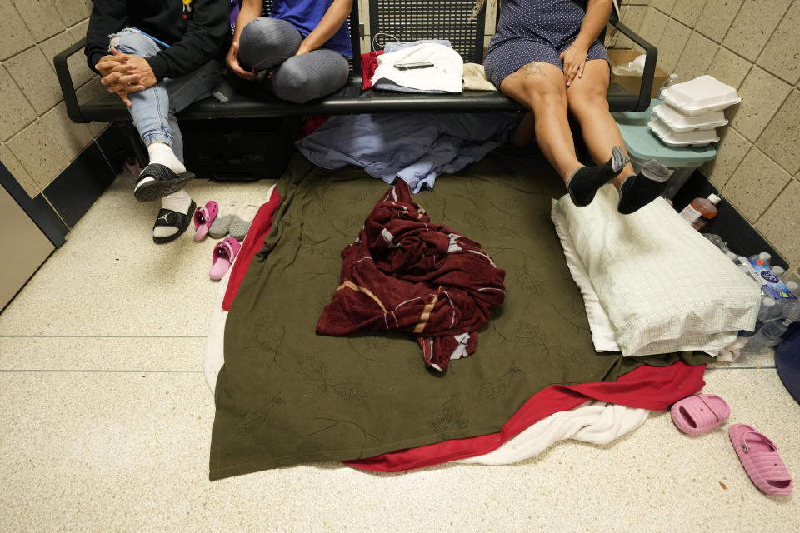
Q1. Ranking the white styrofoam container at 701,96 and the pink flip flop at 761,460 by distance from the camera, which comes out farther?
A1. That's the white styrofoam container.

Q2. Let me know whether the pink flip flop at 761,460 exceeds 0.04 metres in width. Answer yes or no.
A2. yes

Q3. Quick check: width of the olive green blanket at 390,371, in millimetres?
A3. Around 1157 millimetres, I'd say.

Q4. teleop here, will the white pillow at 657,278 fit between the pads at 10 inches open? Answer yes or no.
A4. no

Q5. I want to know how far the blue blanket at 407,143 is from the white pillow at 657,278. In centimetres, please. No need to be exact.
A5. 116 centimetres

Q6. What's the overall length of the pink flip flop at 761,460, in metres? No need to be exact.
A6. I'd put the pink flip flop at 761,460 at 0.23 metres.

